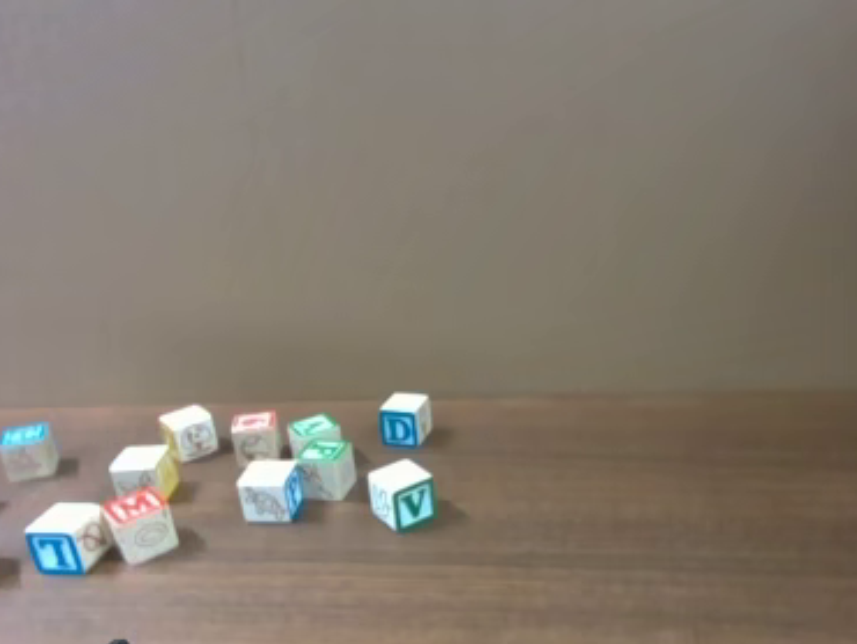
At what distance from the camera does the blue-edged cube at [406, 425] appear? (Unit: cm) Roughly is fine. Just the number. 55
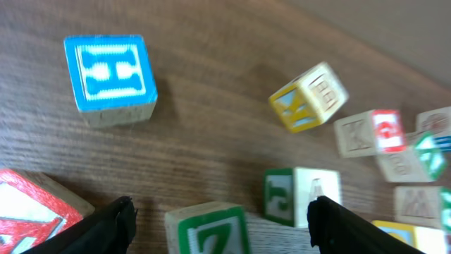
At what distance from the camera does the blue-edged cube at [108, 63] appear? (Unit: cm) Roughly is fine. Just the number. 9
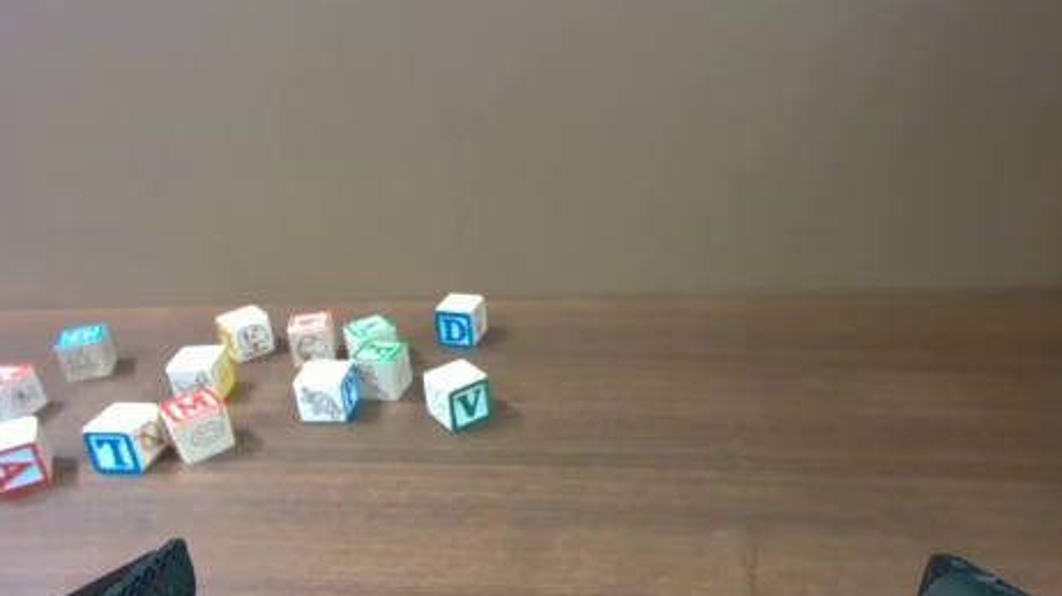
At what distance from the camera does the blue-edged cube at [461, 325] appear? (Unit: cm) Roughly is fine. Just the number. 55
